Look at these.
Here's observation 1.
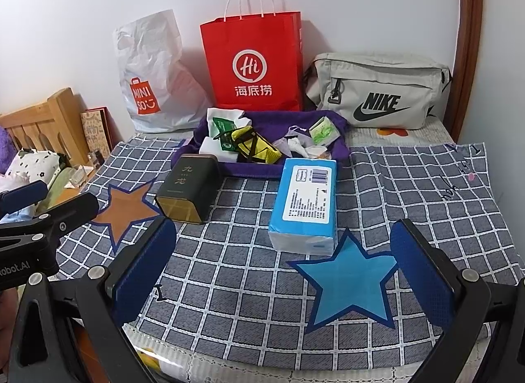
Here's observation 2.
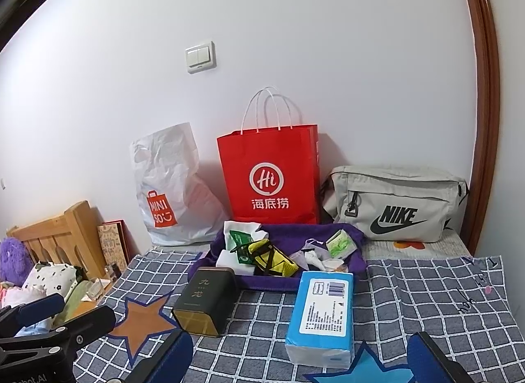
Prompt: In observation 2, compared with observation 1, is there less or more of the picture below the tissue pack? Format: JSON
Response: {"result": "less"}

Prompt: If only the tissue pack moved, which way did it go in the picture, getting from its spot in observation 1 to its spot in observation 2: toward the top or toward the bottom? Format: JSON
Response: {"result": "toward the bottom"}

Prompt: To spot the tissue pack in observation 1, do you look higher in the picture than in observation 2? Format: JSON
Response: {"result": "yes"}

